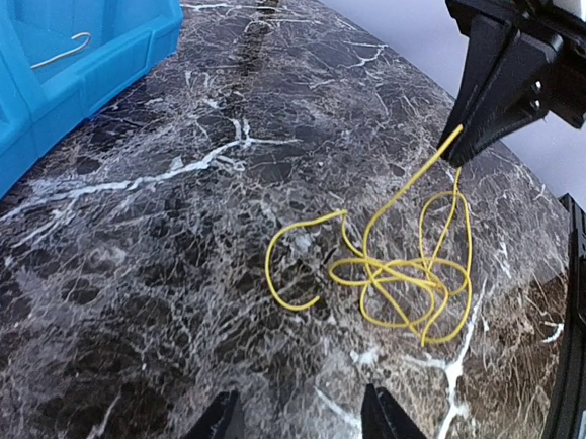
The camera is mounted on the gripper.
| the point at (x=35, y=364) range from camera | 12 cm |
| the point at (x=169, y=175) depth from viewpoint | 21 cm |
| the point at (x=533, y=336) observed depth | 24 cm |
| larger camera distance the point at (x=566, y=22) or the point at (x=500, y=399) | The point at (x=500, y=399) |
